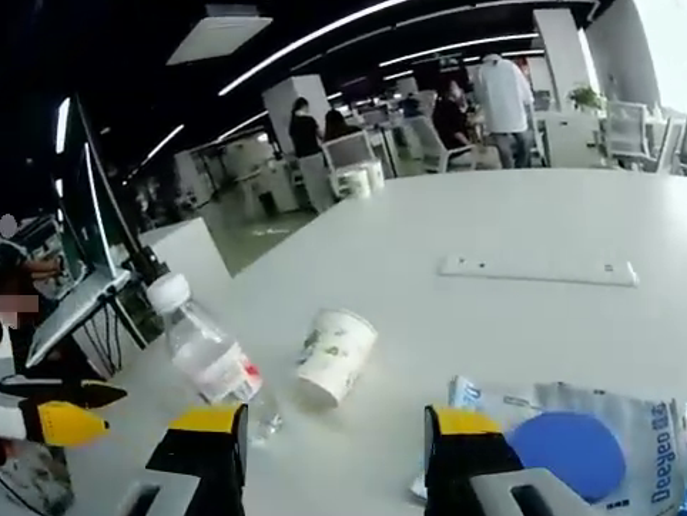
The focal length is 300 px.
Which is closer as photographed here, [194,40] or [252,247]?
[194,40]

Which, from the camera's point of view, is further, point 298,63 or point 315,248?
point 298,63

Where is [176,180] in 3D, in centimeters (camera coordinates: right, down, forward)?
(-288.9, -139.8, 453.9)

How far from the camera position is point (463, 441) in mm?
73

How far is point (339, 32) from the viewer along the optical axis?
12.693ft

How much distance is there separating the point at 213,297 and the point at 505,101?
2.341 meters

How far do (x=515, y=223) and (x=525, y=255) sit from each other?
0.125 m

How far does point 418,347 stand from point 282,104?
5.726m

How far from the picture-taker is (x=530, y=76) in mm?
3754

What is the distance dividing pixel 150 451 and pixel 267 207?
469.8 centimetres

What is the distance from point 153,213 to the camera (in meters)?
4.333

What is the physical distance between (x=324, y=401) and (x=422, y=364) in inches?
4.08

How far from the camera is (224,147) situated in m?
4.929

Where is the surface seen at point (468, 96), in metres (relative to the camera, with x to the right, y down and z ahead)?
(1.266, -1.649, 2.542)

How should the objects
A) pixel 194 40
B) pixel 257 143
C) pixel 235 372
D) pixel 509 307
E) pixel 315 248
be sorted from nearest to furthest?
pixel 235 372
pixel 509 307
pixel 315 248
pixel 194 40
pixel 257 143

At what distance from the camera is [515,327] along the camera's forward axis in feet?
0.914

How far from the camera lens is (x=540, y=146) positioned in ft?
7.284

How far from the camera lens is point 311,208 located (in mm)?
4065

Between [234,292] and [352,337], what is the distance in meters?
0.379

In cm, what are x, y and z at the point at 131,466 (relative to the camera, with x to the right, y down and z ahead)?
(-24.7, 24.1, 22.0)

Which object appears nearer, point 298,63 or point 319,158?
point 319,158

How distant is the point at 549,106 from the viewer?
368.3 cm

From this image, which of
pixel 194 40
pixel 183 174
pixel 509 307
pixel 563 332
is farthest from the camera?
pixel 183 174
